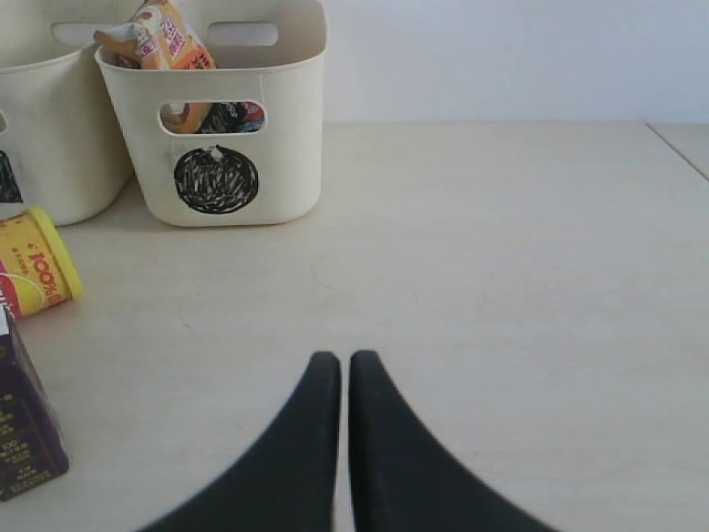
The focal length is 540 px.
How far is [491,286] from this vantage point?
418 millimetres

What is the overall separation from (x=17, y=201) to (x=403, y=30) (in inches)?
16.42

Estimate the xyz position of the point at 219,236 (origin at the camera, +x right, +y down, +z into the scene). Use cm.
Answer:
(-11.5, -0.5, 47.4)

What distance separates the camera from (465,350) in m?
0.36

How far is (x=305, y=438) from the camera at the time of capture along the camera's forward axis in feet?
0.27

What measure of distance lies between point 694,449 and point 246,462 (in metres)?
0.32

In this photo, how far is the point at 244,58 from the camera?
0.61 metres

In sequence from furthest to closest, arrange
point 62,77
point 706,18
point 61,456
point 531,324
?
point 706,18 > point 62,77 > point 531,324 > point 61,456

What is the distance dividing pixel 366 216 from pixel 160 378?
23.1 centimetres

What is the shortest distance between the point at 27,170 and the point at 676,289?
51.2 centimetres

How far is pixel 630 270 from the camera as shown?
17.03 inches

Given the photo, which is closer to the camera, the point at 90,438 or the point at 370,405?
the point at 370,405

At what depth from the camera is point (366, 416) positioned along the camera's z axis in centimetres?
8.8

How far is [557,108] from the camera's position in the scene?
0.66 m

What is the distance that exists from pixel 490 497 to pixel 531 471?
256 millimetres

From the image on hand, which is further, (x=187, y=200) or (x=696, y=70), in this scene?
(x=696, y=70)

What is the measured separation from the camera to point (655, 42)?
611 mm

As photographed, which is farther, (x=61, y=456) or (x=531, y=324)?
(x=531, y=324)

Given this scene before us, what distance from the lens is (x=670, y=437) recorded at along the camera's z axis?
31.0cm

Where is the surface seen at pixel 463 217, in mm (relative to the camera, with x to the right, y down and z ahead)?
(101, -23, 497)

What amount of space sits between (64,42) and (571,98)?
583 mm

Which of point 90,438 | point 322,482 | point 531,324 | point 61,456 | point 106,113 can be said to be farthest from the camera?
point 106,113

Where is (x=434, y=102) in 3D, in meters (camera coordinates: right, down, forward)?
(0.098, -0.168, 0.655)
